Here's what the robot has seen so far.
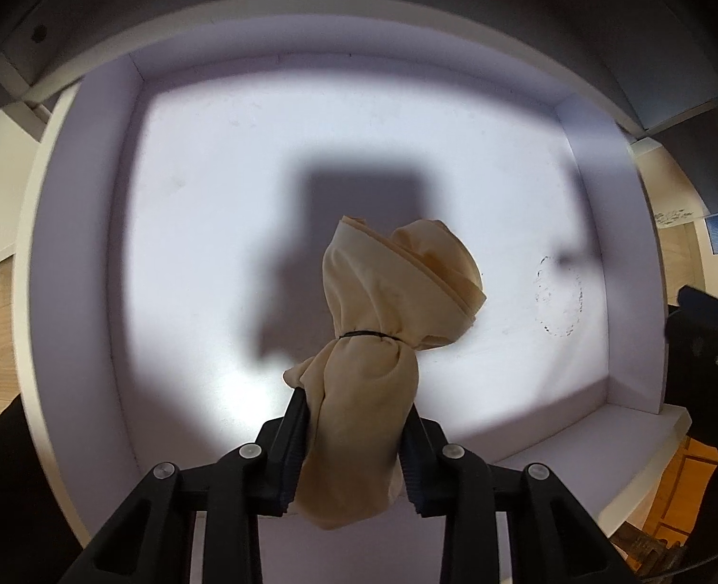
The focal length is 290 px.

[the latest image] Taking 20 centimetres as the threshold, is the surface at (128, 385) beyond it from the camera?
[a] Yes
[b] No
b
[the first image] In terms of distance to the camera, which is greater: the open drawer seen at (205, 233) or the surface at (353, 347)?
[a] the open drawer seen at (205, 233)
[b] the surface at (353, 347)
a
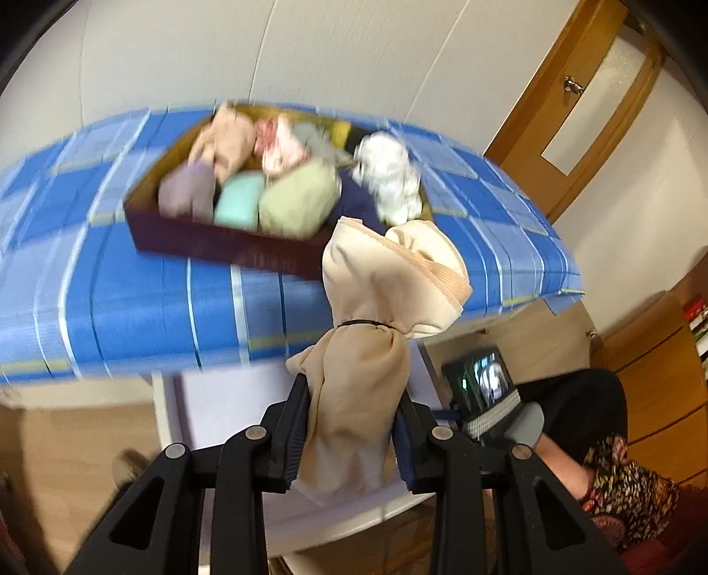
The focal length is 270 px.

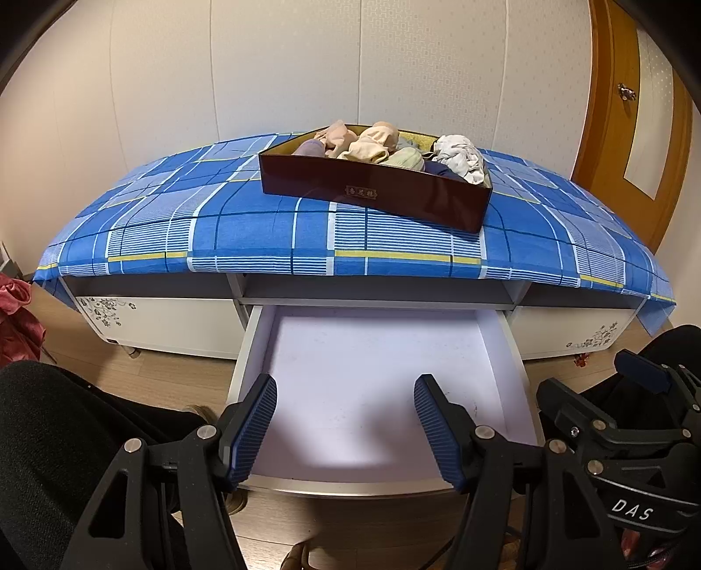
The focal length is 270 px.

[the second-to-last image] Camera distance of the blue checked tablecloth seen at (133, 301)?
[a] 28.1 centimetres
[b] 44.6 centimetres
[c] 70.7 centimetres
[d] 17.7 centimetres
d
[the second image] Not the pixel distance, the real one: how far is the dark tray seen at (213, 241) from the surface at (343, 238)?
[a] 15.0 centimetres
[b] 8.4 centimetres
a
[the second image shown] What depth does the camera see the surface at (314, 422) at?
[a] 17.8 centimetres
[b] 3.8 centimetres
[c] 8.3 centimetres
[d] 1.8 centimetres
c
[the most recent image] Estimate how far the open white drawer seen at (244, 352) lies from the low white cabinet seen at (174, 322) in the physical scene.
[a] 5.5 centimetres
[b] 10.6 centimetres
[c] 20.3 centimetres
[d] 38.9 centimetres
c
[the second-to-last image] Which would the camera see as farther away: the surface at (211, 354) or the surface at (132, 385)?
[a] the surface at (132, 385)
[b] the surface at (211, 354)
a
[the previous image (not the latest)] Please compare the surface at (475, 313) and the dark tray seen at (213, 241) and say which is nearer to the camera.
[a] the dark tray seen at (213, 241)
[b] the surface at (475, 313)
a
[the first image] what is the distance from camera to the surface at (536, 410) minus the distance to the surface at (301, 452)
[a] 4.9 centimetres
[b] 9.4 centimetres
b
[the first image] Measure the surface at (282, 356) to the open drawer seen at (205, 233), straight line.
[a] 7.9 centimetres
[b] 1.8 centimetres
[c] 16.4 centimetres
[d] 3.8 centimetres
a
